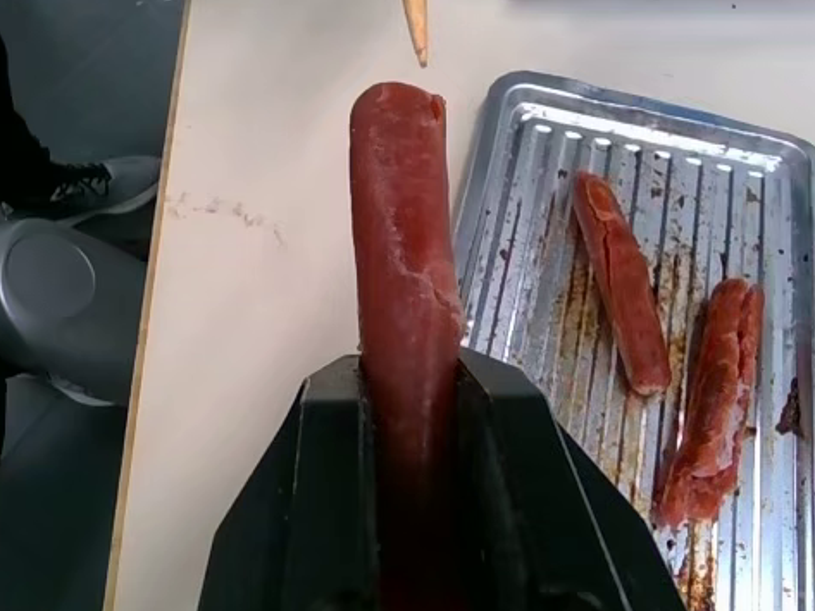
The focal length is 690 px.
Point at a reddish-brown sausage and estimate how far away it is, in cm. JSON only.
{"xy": [703, 472], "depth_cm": 20.9}
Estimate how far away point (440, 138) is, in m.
0.101
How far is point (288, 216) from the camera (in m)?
0.268
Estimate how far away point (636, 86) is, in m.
0.293
